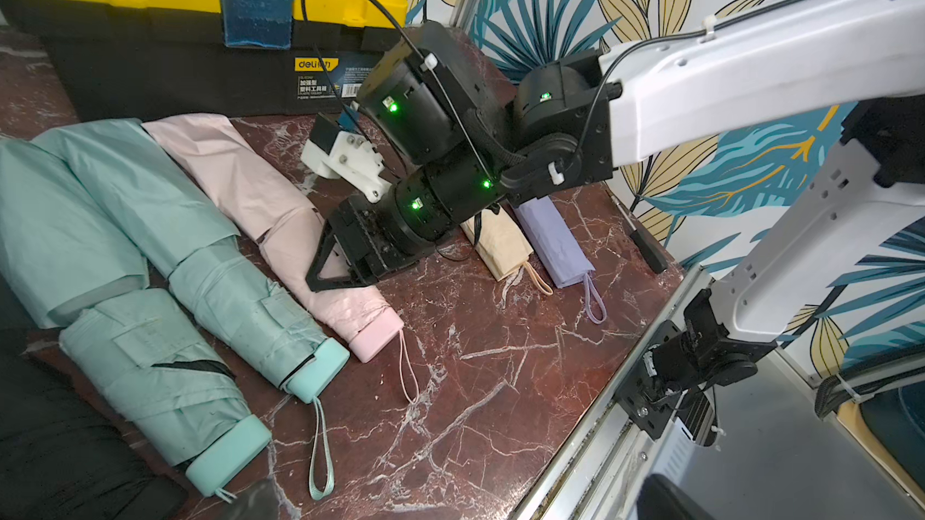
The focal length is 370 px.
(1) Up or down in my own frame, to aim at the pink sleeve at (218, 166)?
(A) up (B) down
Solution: A
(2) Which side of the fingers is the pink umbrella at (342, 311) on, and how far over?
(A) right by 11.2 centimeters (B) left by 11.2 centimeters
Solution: B
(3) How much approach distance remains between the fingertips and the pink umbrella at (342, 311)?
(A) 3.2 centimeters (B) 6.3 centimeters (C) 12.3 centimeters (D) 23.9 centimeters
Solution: D
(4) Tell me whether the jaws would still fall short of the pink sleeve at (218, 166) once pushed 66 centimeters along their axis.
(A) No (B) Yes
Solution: A
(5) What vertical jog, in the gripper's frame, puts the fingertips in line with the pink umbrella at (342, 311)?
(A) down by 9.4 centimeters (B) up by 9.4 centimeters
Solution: A
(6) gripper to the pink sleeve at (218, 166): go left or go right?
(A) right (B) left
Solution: B
